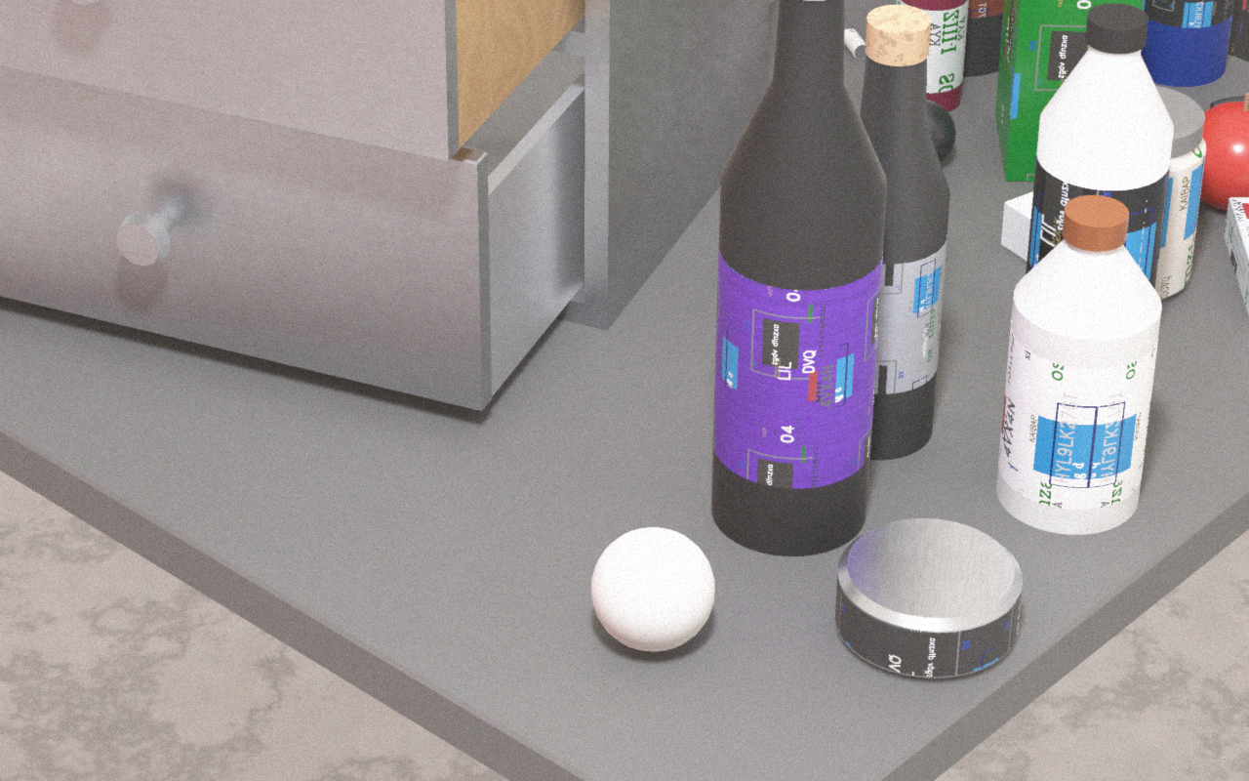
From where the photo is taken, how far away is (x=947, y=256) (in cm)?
175.2

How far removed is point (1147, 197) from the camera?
5.206 feet

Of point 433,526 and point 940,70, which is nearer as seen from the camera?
point 433,526

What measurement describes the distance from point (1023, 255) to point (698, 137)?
7.53 inches

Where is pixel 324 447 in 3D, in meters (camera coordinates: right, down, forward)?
(-0.151, 0.029, 1.591)

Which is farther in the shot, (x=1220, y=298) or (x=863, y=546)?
(x=1220, y=298)

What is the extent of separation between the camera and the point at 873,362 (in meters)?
1.487

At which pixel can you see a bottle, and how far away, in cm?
[1079, 378], 148.5 cm

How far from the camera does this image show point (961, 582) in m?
1.443

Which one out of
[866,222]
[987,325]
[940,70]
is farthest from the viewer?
[940,70]

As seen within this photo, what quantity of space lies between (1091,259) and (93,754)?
1.319 meters

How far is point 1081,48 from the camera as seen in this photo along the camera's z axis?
1.773 m

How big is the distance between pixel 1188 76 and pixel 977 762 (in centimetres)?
81.6

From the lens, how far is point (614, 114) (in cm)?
162.0

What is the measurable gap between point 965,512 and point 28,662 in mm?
1311

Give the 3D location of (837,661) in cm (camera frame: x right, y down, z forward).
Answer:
(9.8, 12.4, 145.0)

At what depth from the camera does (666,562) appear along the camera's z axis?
142.3cm

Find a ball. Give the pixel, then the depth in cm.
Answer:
[653,589], 141.9 cm

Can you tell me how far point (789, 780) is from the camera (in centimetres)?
138.1
